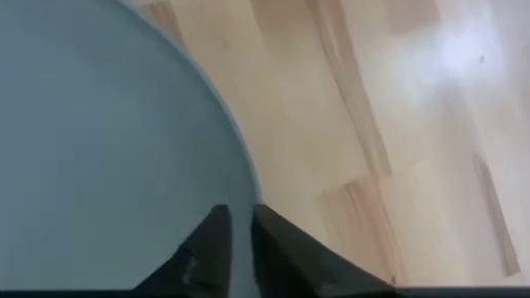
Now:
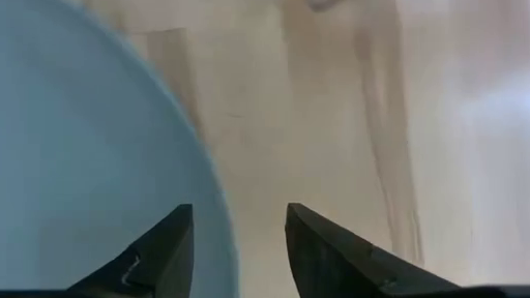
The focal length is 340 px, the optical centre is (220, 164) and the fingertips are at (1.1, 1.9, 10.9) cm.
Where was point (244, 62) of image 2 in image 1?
[225, 22]
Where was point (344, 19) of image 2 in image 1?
out of view
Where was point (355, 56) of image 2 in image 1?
[307, 8]
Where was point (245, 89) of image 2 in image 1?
[230, 45]
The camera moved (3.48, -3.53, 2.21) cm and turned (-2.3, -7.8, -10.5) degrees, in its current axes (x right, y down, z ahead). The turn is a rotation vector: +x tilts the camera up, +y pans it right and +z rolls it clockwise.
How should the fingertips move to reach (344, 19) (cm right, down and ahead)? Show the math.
Match in image 1: out of view, so can't triangulate
Depth ≈ 15.6 cm
Right of the camera = (x - centre x) * depth / focal length = (344 - 220) * 15.6 / 340 = 5.7 cm
Down from the camera = (y - centre y) * depth / focal length = (19 - 164) * 15.6 / 340 = -6.7 cm
Offset = (right, down, depth) - fingertips = (5.7, -6.7, 15.6) - (1.1, 1.9, 10.9) = (4.6, -8.6, 4.7) cm
Would closing now pinch that exact spot? no
